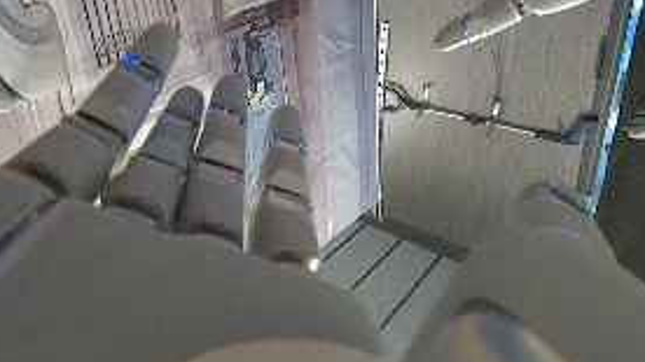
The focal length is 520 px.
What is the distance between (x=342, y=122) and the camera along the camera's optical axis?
99.2 centimetres

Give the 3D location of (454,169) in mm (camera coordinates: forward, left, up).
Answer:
(1660, -414, 41)

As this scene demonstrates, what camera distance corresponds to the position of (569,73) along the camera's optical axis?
4.395 feet

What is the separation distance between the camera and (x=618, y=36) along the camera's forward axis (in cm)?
123.7

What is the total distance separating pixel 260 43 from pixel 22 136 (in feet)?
1.225

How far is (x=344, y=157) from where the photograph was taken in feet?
3.358

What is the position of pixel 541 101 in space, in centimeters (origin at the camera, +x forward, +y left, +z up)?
(141.4, -59.0, 20.4)

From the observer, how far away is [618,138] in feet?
4.418

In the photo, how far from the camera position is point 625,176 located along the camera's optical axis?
1.373 meters

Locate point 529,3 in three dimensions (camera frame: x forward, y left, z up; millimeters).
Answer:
(376, -152, 122)

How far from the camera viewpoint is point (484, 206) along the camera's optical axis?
64.76 inches

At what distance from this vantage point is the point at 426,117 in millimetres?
1650

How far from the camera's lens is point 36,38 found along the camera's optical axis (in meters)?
0.589

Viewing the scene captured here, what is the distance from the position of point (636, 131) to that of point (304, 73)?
83.8 centimetres

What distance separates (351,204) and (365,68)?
25.9 cm
